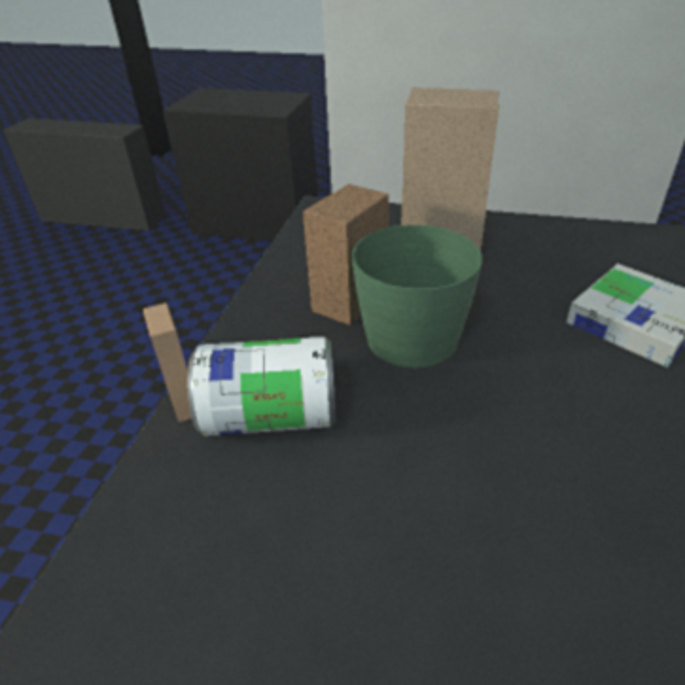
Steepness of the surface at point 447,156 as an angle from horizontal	90°
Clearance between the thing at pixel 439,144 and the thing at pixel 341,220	2.5 inches
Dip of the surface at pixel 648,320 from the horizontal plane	1°
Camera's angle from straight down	52°
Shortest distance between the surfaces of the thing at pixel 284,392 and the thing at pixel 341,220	3.6 inches
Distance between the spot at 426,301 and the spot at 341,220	4.6 inches
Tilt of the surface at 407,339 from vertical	9°
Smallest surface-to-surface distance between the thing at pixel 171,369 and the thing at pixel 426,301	6.3 inches
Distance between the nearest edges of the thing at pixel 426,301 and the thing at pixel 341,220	0.3 inches
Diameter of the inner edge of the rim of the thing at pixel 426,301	4.5 inches
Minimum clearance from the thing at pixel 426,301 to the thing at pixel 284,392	2.1 inches
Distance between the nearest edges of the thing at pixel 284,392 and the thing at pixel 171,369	0.3 inches
